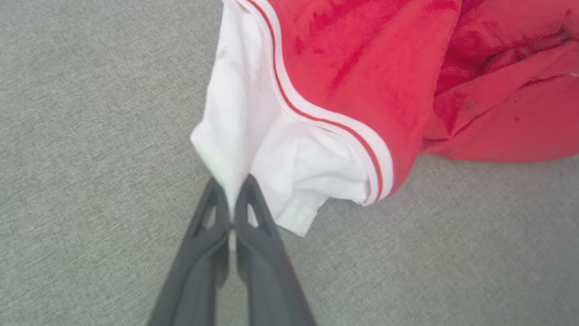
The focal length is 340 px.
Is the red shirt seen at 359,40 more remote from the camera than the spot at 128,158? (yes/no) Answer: Yes
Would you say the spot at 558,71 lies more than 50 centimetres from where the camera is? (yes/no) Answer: No
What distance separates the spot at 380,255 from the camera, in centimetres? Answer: Around 19.4 centimetres
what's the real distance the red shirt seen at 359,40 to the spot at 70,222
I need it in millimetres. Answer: Around 200 millimetres
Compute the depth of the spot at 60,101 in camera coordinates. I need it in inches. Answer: Around 7.6 inches
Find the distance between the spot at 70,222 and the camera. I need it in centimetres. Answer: Around 16.8 centimetres
